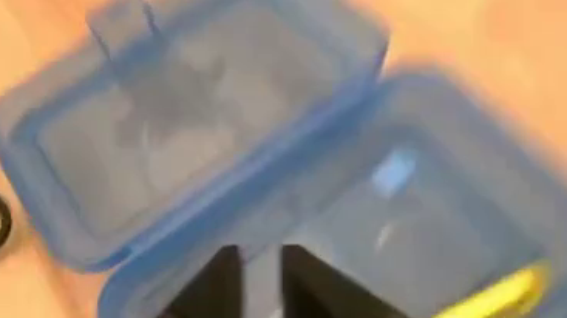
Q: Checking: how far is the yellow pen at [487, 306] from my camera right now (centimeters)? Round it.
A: 25 centimeters
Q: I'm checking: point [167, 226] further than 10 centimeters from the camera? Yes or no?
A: yes
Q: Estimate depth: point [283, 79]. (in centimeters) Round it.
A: 31 centimeters
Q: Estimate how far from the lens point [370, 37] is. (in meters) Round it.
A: 0.33 meters
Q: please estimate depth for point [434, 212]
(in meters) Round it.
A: 0.28 meters
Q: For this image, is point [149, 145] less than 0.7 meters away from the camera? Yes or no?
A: yes
